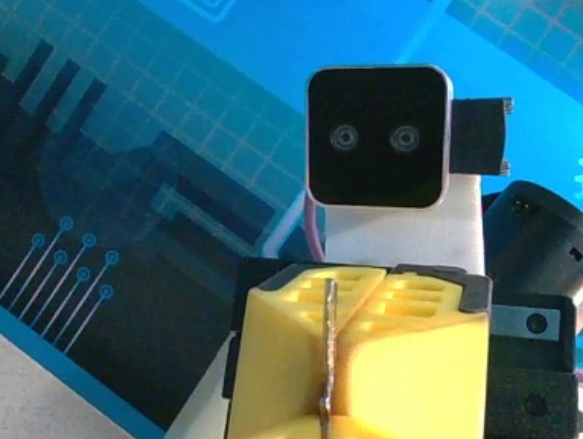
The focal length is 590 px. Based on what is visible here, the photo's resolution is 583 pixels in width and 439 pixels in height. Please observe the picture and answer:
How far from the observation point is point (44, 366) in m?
0.706

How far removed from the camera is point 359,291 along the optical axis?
130 millimetres

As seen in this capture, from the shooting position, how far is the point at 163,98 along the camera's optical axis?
73.7 centimetres

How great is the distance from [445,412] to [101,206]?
2.293 ft

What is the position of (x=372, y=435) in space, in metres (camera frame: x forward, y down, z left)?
(0.082, 0.030, -0.011)

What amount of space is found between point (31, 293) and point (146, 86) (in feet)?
0.984

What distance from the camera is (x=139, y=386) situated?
737mm

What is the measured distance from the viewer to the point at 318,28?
70.7cm

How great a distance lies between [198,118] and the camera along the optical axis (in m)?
0.730

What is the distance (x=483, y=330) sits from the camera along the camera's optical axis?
10.9 cm

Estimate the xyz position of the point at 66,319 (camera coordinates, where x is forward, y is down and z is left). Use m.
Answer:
(0.752, 0.126, 0.283)

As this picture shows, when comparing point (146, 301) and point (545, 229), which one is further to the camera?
point (146, 301)

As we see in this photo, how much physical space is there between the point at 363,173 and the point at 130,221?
1.989ft

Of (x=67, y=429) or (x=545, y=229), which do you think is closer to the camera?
(x=545, y=229)

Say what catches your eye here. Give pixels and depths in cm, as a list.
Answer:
- key [331,316]: 10.6 cm

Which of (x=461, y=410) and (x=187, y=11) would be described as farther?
(x=187, y=11)

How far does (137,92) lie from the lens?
74.2cm

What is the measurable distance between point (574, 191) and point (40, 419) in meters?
0.622
